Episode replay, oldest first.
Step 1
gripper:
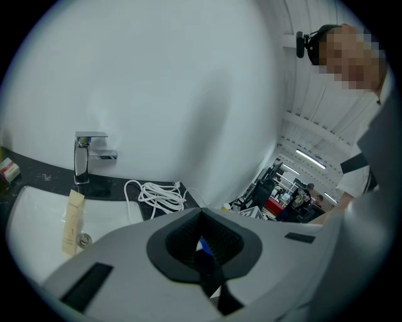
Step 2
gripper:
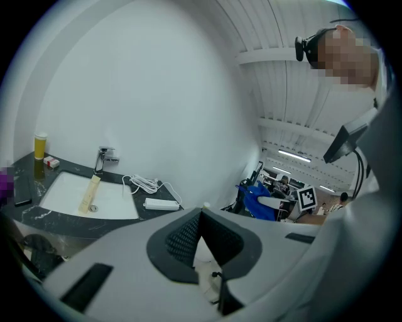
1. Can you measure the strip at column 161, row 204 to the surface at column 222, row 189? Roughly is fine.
233cm.
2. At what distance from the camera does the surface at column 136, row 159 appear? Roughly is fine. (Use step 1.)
50cm.
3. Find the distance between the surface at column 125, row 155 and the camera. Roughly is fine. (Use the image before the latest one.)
44cm.
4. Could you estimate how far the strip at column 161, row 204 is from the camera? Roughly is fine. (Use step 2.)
64cm.
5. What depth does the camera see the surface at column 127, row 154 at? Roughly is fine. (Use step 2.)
81cm.
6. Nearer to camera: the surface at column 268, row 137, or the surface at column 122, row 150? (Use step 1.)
The surface at column 122, row 150.
